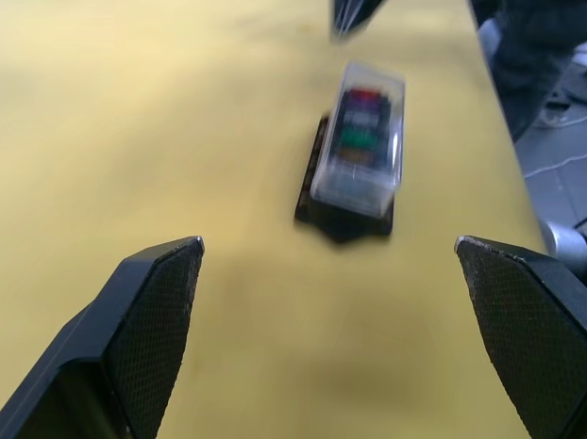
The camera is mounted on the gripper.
distance camera the spot at (158,318)

Approx. 7.2 centimetres

How far does the spot at (102,314) lie from the point of view of this shot?

Approx. 6.2 centimetres

depth from camera for the spot at (553,228)

Approx. 42.8 centimetres

What is the direct line distance between the spot at (472,242) and the spot at (128,279)?

Approx. 8.4 centimetres

Looking from the camera, how much further away is the spot at (317,235) than the spot at (128,279)?

Approx. 13.6 centimetres

